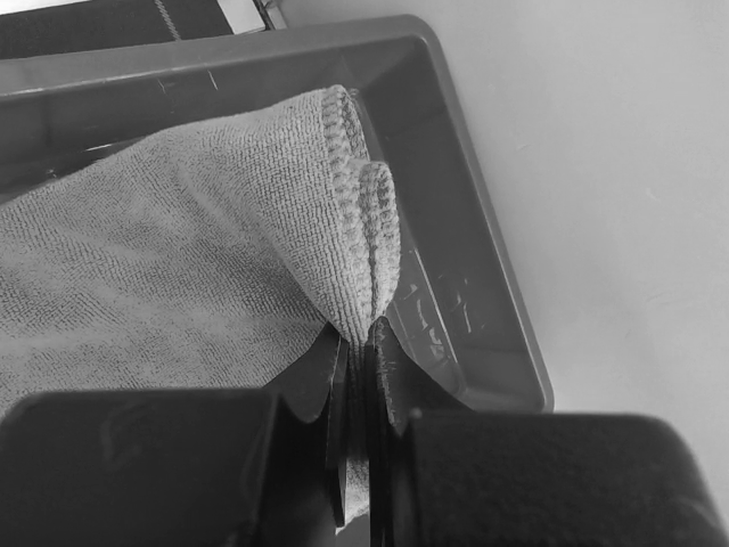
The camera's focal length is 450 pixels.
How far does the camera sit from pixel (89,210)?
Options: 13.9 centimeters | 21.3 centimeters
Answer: 13.9 centimeters
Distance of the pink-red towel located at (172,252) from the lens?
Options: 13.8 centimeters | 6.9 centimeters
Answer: 13.8 centimeters
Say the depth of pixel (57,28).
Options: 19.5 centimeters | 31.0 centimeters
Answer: 19.5 centimeters
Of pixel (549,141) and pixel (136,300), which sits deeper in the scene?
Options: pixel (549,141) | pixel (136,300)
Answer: pixel (549,141)
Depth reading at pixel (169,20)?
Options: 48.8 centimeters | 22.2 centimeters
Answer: 22.2 centimeters
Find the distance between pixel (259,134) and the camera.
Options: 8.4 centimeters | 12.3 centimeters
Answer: 12.3 centimeters
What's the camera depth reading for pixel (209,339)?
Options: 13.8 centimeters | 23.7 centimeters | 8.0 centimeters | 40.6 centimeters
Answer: 13.8 centimeters
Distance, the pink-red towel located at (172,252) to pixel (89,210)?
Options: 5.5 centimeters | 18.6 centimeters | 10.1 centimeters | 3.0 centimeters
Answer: 3.0 centimeters
